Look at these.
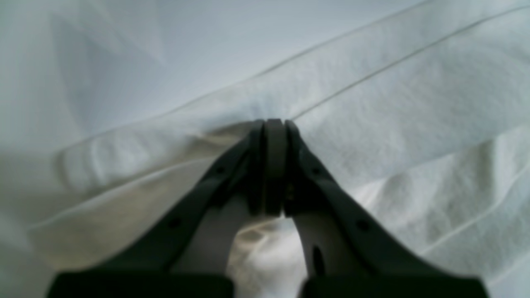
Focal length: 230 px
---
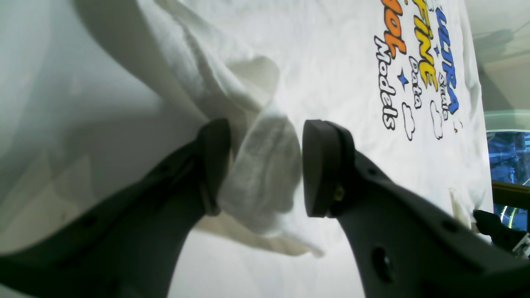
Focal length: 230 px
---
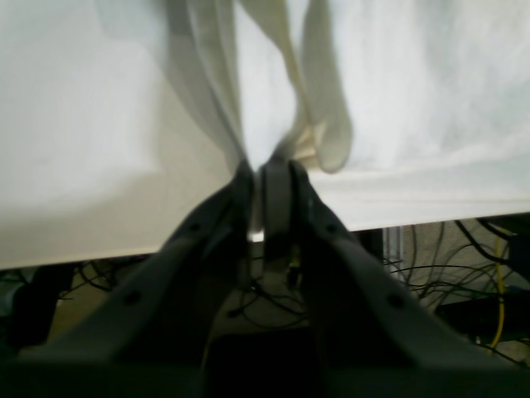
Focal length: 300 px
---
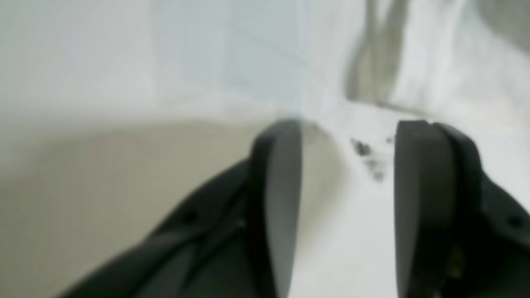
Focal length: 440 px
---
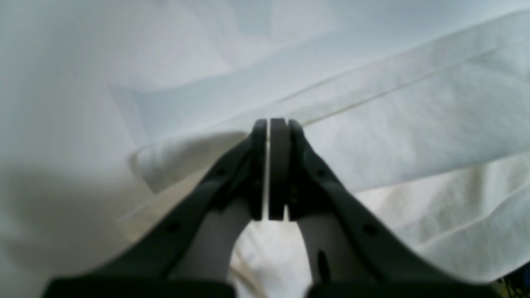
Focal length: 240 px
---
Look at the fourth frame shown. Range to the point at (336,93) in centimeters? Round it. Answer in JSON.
{"result_cm": 14}
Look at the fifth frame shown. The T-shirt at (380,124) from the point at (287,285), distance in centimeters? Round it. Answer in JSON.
{"result_cm": 13}
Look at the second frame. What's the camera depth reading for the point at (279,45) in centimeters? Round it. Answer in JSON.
{"result_cm": 15}
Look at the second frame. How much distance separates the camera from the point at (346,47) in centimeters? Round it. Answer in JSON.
{"result_cm": 20}
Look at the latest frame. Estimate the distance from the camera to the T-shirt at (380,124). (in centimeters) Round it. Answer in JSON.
{"result_cm": 15}
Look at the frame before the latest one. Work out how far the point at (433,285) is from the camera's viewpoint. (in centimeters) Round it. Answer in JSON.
{"result_cm": 8}
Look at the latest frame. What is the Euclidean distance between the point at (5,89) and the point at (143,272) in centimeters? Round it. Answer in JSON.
{"result_cm": 24}
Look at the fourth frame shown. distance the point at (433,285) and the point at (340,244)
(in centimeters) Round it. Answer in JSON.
{"result_cm": 5}
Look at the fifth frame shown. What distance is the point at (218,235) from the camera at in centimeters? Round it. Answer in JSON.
{"result_cm": 8}
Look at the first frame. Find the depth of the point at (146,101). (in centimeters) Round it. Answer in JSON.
{"result_cm": 12}
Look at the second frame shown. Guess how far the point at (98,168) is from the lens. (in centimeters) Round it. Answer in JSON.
{"result_cm": 9}
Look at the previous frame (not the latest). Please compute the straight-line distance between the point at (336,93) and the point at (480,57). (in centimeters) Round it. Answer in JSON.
{"result_cm": 5}
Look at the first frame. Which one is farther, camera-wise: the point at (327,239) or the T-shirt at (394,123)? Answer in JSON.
{"result": "T-shirt at (394,123)"}
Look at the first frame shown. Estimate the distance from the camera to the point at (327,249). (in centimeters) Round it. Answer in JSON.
{"result_cm": 7}
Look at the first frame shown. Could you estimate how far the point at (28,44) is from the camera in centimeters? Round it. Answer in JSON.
{"result_cm": 12}
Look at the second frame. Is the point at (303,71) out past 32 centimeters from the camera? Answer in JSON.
{"result": false}
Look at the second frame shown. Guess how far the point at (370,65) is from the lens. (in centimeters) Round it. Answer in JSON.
{"result_cm": 22}
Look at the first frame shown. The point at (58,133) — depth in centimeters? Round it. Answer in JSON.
{"result_cm": 12}
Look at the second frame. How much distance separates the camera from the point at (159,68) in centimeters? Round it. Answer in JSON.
{"result_cm": 11}
